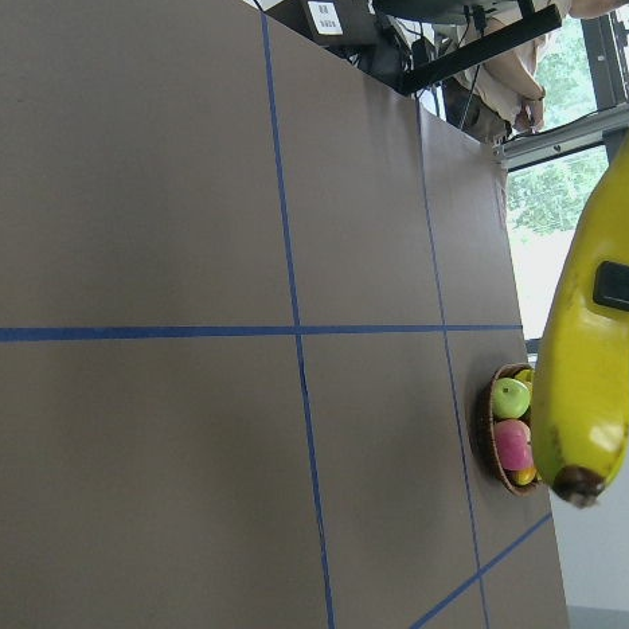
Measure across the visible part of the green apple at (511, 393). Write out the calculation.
Real span ≈ 6.9 cm
Edge pixels: (511, 378), (511, 418)
Span in pixels = 418 - 378 = 40 px
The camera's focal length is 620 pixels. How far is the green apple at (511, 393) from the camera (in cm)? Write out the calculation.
Depth = focal length * real span / span in pixels = 620 * 6.9 / 40 = 107.0 cm
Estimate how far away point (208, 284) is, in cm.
62.1
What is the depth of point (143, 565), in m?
0.51
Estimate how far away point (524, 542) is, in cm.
117.0
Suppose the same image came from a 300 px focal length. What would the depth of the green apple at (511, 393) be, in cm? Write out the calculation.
Depth = focal length * real span / span in pixels = 300 * 6.9 / 40 = 51.8 cm
